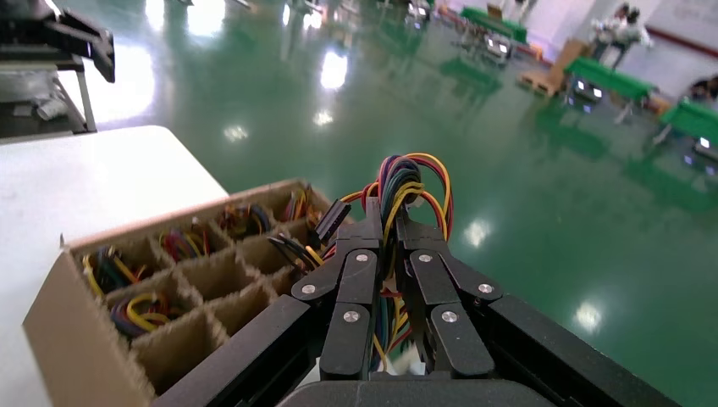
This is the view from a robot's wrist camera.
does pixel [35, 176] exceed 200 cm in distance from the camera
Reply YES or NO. NO.
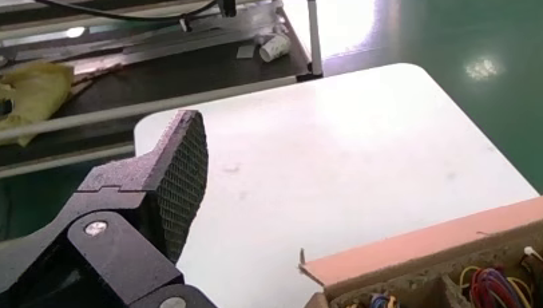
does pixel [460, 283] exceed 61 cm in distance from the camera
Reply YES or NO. NO.
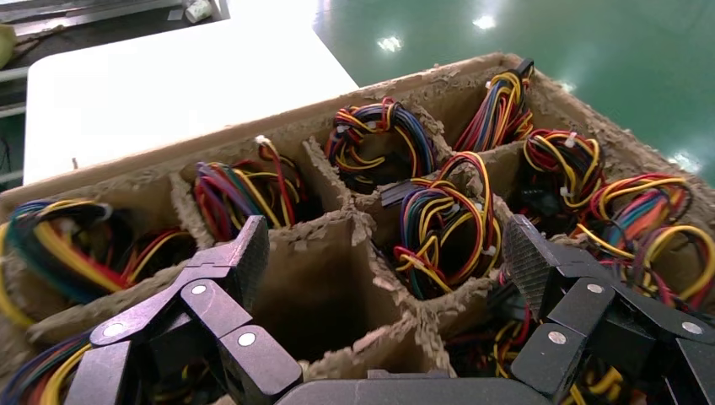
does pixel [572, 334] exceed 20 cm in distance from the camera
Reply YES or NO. NO.
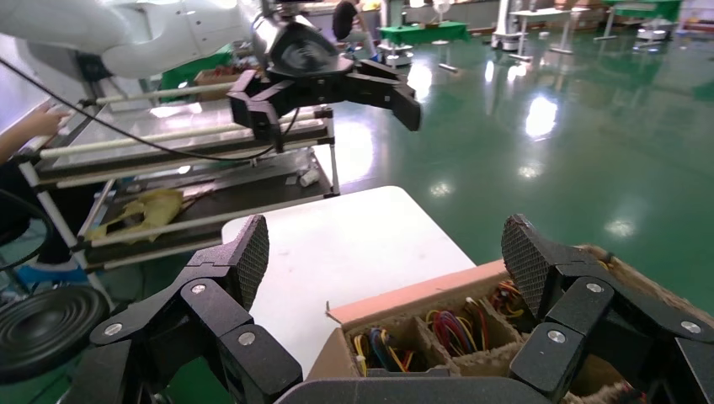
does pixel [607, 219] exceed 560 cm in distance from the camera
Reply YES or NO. NO.
